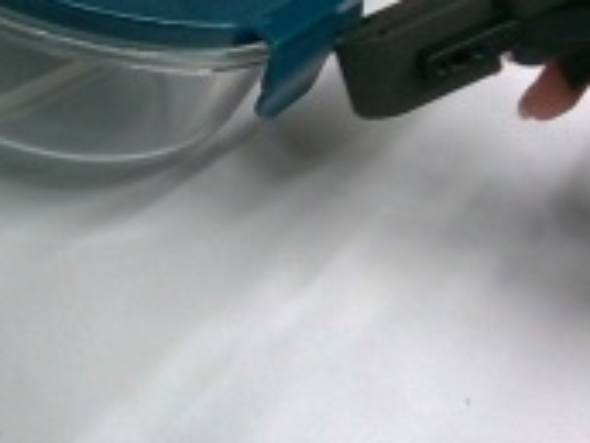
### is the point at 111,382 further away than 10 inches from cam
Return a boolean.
False

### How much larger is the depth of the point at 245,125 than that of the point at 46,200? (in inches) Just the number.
2.4

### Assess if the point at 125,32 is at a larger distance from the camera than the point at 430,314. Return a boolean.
False

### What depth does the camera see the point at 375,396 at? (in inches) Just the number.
8.8

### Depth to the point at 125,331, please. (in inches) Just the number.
7.9

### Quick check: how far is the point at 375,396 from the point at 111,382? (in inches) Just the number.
3.1

